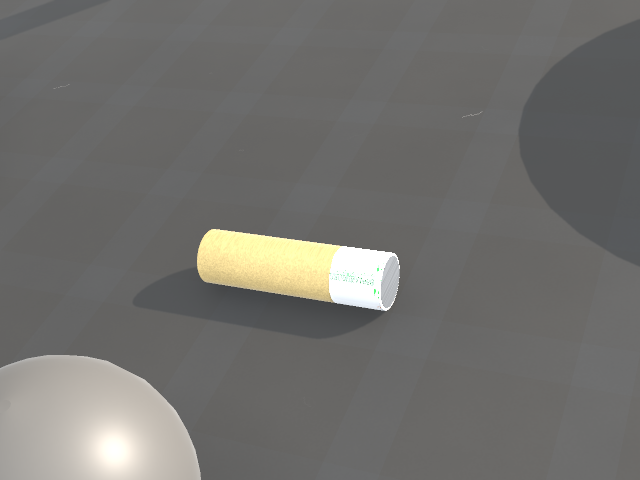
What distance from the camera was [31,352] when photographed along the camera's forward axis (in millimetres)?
309

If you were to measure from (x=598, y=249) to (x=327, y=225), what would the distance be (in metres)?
0.093

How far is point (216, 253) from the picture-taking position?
30.5 centimetres

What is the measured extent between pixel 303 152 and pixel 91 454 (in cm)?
19.8

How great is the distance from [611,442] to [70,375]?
138 mm

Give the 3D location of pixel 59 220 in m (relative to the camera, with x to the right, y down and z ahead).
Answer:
(-0.102, -0.008, 0.364)

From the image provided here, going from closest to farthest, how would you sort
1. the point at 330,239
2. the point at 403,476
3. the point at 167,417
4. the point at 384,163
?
the point at 167,417
the point at 403,476
the point at 330,239
the point at 384,163

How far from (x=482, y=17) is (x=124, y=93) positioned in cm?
16.9

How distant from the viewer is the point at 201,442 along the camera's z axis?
0.875 ft

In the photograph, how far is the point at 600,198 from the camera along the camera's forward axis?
0.317m

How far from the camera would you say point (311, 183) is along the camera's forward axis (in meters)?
0.353

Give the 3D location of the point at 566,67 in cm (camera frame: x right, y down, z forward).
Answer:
(10.2, -7.1, 38.3)

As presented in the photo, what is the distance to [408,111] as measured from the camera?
37.9 centimetres

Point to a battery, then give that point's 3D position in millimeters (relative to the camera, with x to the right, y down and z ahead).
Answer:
(300, 268), at (-6, 9, 293)

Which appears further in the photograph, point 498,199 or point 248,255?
point 498,199

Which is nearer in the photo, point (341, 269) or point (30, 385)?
point (30, 385)

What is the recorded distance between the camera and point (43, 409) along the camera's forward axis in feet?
0.644

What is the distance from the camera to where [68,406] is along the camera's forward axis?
7.80 inches
